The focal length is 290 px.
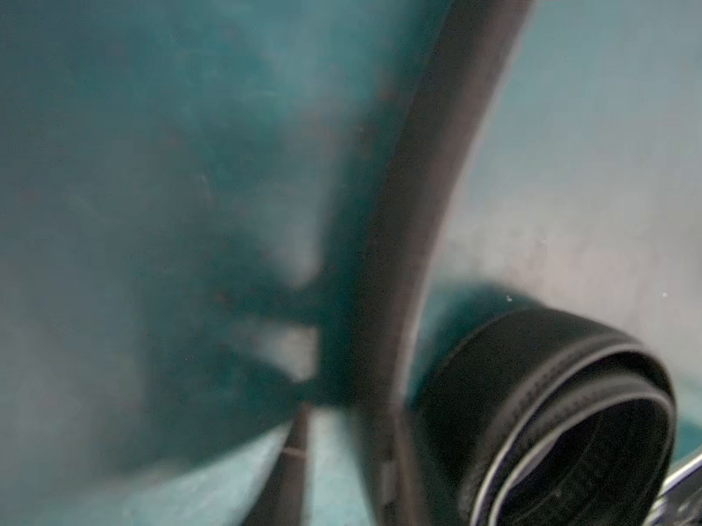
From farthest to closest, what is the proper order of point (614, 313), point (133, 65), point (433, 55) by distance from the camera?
point (614, 313) > point (433, 55) > point (133, 65)

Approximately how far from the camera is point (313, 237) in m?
0.086

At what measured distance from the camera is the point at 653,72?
116 mm

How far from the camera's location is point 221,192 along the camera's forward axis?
0.242 feet

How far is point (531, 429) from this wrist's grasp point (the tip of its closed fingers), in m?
0.064

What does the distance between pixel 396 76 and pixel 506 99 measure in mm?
39

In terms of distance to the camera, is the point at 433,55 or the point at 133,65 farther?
the point at 433,55

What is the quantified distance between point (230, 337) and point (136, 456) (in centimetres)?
4.1

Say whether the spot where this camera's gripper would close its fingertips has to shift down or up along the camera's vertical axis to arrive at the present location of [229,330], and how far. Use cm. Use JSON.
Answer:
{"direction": "up", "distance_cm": 3.1}

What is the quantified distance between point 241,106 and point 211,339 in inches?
2.31

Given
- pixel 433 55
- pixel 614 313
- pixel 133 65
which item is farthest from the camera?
pixel 614 313

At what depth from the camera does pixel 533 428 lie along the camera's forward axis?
0.101 m

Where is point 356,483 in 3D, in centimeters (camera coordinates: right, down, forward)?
(0.2, 8.0, 11.6)

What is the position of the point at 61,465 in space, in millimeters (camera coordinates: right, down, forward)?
(-76, 50, 75)

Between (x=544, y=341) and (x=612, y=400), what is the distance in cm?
3.1

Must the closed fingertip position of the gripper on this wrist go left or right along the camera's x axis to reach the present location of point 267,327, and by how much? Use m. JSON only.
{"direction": "left", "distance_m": 0.021}

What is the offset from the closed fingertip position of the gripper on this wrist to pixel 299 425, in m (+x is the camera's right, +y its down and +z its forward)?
(-0.011, -0.006, -0.015)

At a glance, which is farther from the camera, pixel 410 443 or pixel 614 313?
pixel 614 313

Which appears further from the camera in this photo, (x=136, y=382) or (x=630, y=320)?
(x=630, y=320)

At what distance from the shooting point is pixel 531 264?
0.120m

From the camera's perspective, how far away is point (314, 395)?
0.325ft

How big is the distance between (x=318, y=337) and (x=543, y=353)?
3.04 inches

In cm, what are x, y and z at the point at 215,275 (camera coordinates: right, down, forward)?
(-3.7, 0.3, 7.8)

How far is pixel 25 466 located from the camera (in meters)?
0.072

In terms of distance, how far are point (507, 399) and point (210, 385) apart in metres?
0.093

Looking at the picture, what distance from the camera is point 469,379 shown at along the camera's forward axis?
0.360 ft

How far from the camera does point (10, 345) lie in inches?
2.56
